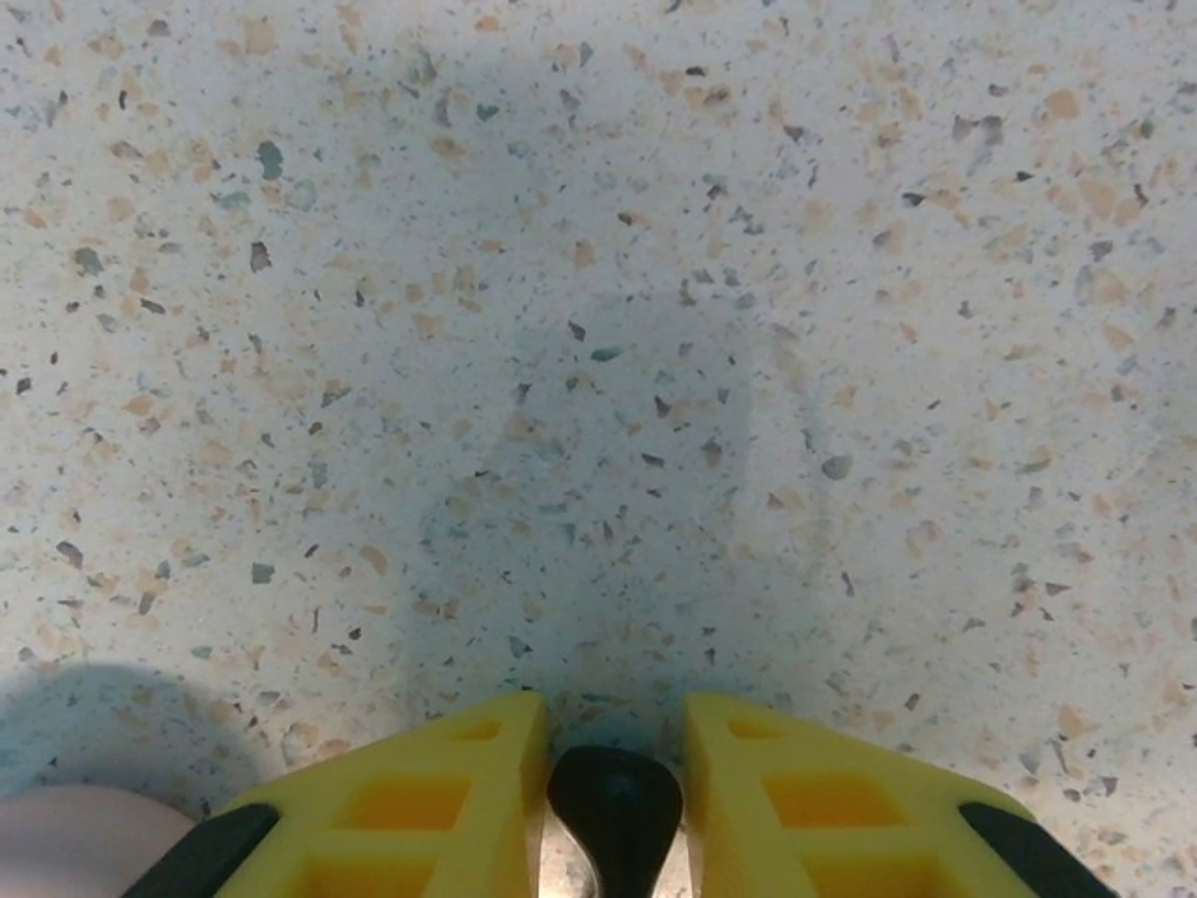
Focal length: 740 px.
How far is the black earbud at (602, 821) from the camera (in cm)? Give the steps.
Physical size ≈ 1.4 cm
Opposite edges: (560, 821), (679, 821)
Apparent size = 679 - 560 = 119 px
Depth = focal length · physical size / apparent size = 740 · 1.4 / 119 = 8.7 cm
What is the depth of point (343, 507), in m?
0.093
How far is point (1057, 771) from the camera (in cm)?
9.3
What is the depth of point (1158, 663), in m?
0.091
